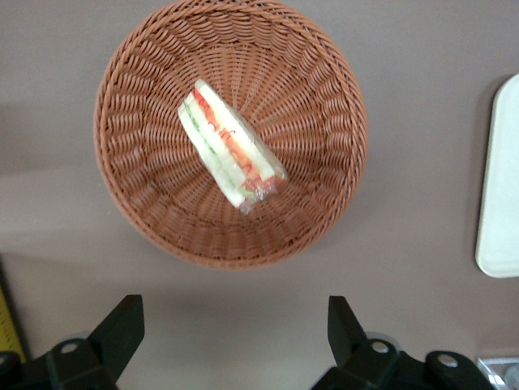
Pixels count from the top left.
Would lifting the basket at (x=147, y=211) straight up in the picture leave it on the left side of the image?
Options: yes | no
yes
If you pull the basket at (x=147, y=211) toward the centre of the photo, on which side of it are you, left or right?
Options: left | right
right
